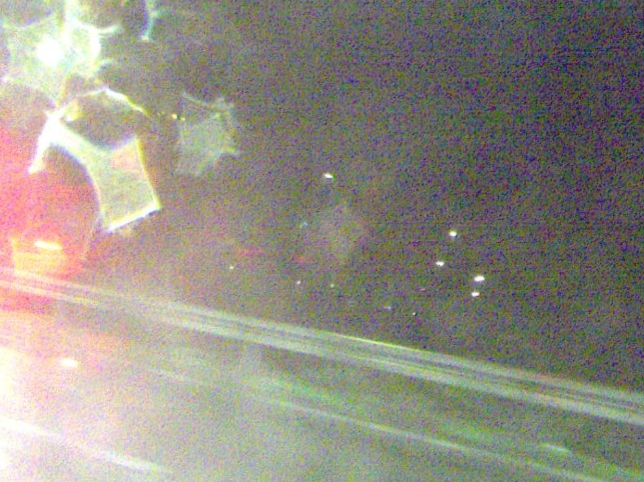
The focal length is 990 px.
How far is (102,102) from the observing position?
26.9 meters

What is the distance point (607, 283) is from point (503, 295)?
1.94 m

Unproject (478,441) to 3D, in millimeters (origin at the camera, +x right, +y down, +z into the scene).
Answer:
(1533, 1892, 9516)

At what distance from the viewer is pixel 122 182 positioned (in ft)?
108

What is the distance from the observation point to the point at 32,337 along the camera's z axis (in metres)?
14.3

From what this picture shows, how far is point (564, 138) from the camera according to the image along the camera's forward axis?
2859 centimetres

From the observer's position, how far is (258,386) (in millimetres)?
11438

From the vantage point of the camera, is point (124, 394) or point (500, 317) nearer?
point (124, 394)

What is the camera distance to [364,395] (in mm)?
11126

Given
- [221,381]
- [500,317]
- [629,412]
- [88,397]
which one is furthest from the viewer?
[500,317]

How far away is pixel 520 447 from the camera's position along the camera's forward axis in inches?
367

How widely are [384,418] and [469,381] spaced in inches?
37.9

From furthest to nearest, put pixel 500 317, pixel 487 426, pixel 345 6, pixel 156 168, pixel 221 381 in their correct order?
1. pixel 156 168
2. pixel 500 317
3. pixel 221 381
4. pixel 487 426
5. pixel 345 6

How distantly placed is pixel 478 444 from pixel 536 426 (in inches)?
31.9

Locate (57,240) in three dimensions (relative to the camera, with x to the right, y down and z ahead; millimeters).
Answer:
(-6925, -1, 28043)

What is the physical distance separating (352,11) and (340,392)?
27.6ft

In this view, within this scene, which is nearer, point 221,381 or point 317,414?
point 317,414

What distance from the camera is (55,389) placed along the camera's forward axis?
32.4ft

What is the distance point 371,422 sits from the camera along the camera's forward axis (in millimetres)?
10187

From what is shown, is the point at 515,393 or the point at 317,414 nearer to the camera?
the point at 515,393

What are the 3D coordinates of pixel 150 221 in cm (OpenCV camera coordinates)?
(-459, -50, 2846)

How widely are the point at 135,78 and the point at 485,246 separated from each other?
59.8 feet

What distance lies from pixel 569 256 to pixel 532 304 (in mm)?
1244
